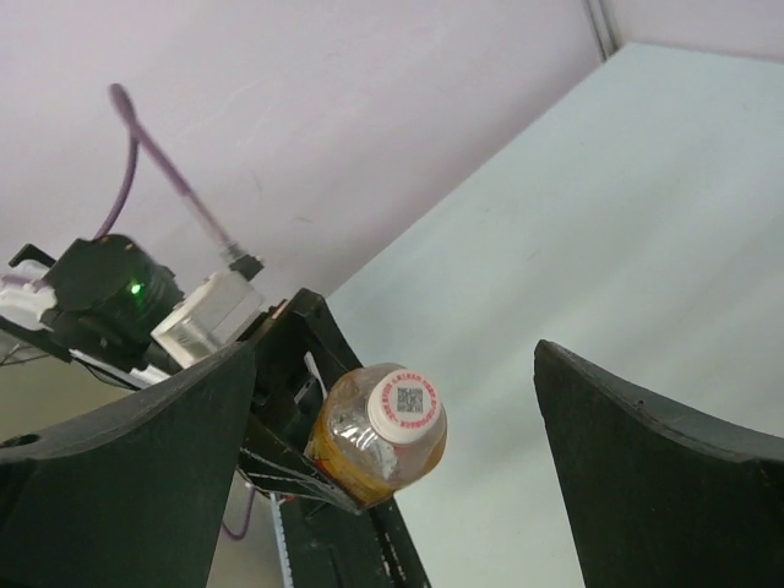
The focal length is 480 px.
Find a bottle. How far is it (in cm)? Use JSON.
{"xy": [380, 431], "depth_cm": 20.7}
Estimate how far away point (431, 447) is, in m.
0.225
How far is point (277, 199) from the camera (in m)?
0.788
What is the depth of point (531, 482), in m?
0.465
